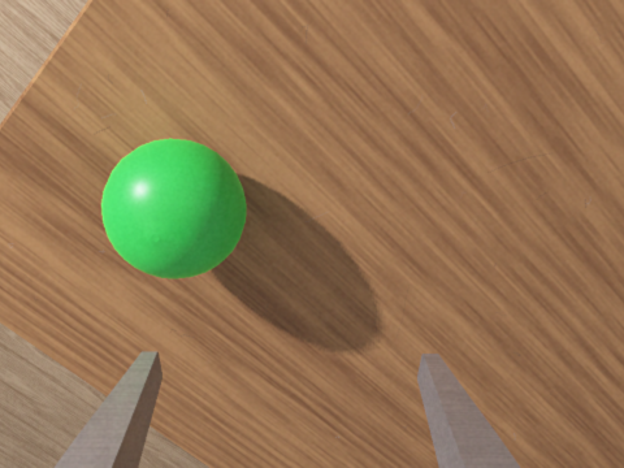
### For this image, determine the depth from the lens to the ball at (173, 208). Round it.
17 cm

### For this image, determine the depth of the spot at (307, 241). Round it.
23 cm

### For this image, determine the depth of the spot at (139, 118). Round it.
21 cm

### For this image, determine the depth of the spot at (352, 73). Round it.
20 cm

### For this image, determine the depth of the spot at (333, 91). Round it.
20 cm

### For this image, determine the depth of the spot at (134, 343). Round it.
26 cm

